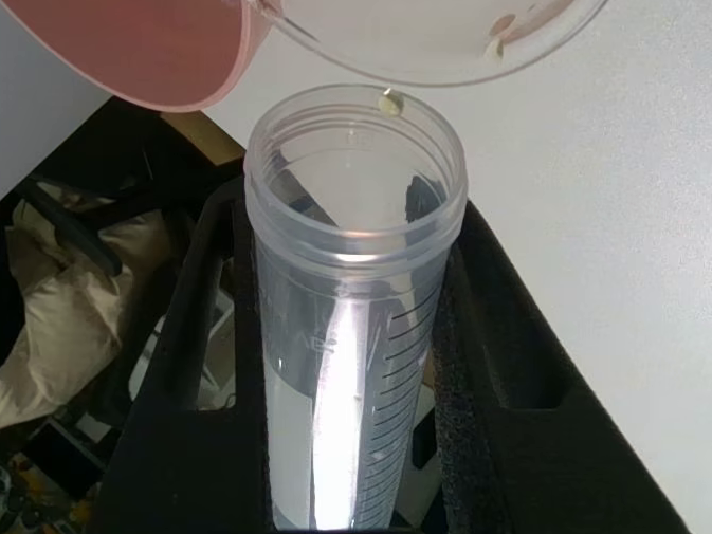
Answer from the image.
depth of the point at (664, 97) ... 220 mm
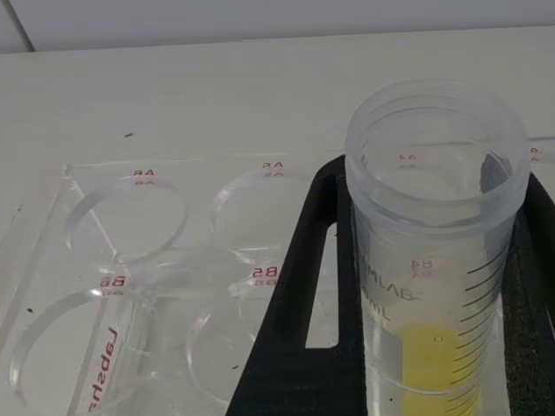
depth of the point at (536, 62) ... 291 mm
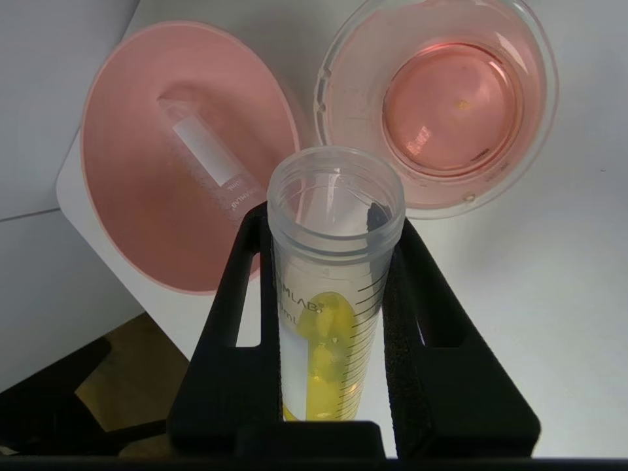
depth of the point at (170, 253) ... 273 mm
